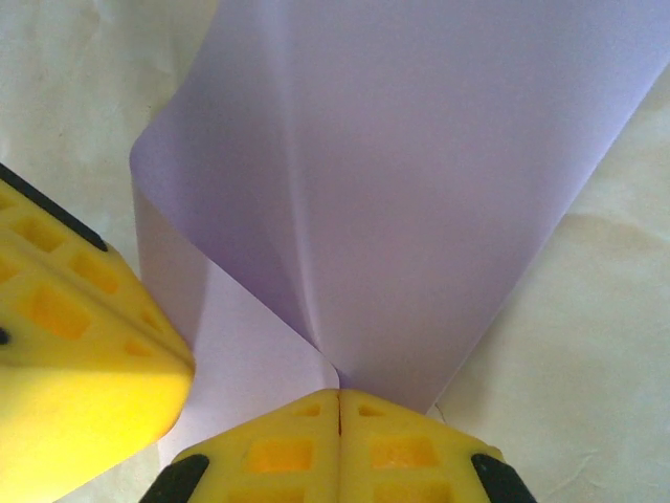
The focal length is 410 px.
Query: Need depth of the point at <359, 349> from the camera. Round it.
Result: ~9 centimeters.
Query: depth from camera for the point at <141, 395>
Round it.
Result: ~7 centimeters.
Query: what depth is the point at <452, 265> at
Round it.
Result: ~9 centimeters.
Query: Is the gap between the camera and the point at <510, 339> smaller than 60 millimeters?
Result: No.
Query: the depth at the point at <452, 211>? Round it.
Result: ~8 centimeters.
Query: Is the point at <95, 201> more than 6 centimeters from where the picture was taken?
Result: Yes.
